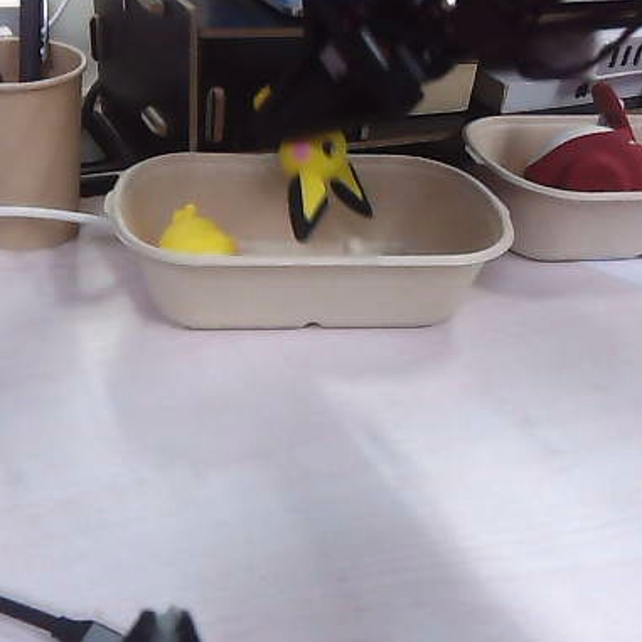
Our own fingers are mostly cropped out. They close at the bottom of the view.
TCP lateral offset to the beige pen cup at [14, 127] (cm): 10.1 to the left
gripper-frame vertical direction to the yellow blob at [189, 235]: down
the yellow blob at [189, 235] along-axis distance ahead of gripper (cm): 26.1
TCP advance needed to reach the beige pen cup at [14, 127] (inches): 11.6
